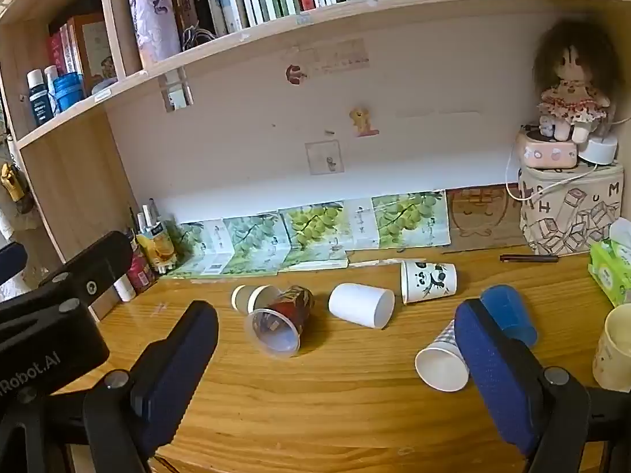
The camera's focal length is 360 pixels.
nearest to cam (the doll at (576, 69)|the cream mug at (630, 343)) ... the cream mug
the white paper cup at (359, 304) width ... 6 cm
dist the blue cup at (502, 301) to the doll at (576, 69) ... 40 cm
longest extent of the white paper cup at (359, 304) ... 10 cm
